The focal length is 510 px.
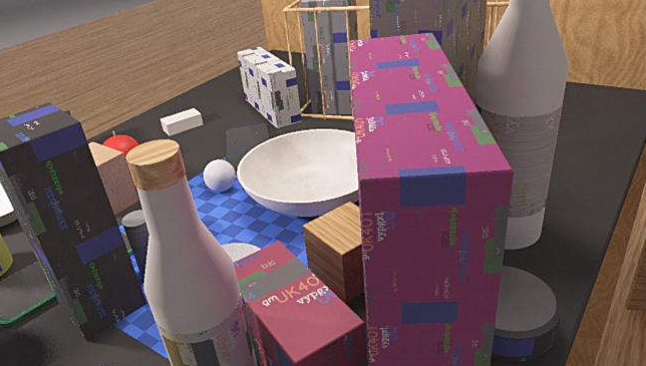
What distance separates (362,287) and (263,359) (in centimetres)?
12.6

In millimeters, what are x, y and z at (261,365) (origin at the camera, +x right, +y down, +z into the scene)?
(-53, 156, 433)

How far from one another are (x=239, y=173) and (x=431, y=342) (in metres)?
0.41

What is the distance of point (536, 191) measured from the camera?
1.658 feet

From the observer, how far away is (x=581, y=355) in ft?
3.80

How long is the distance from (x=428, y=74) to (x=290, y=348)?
20.4cm

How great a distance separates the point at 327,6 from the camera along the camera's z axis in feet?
2.55

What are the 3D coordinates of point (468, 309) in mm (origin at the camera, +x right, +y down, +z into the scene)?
(68, 59, 241)

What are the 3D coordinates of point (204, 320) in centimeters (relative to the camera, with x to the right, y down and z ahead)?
(-7.5, 8.7, 31.7)

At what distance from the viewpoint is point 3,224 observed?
646 millimetres

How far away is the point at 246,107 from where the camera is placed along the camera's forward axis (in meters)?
0.94

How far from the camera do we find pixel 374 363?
10.35 inches

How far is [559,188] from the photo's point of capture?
0.63 meters

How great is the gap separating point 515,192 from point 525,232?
53mm

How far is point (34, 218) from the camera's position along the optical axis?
40.3 cm

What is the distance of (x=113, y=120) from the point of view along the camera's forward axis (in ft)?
8.83
